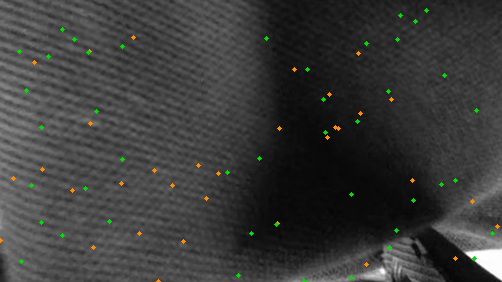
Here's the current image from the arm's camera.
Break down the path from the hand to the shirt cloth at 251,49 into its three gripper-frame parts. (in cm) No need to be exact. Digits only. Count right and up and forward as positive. 0, 5, 0
